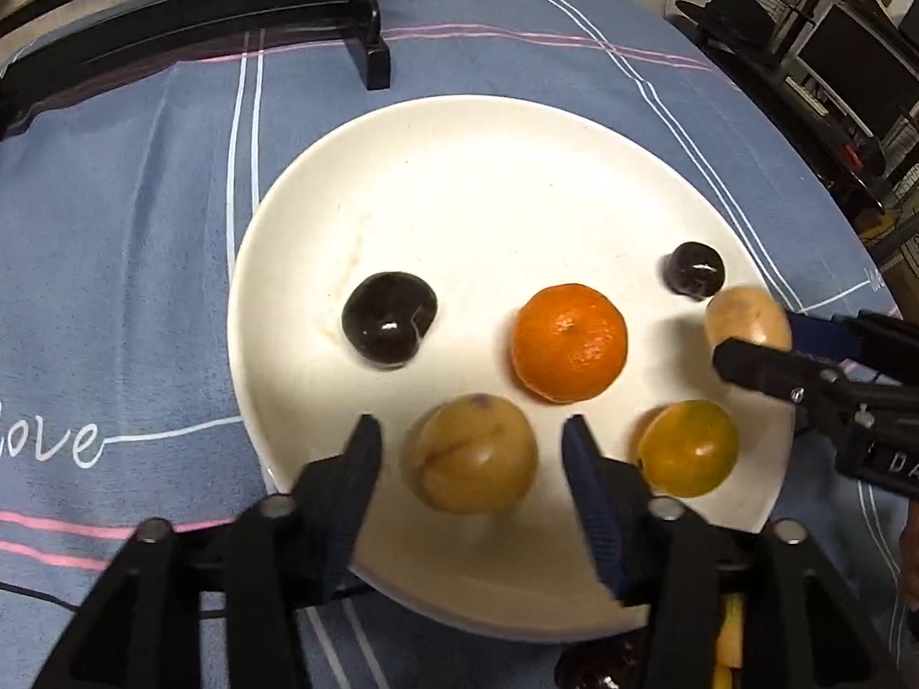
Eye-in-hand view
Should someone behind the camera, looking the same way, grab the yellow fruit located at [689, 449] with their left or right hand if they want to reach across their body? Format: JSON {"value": "left"}
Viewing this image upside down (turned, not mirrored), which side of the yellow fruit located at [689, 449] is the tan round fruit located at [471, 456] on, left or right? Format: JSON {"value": "right"}
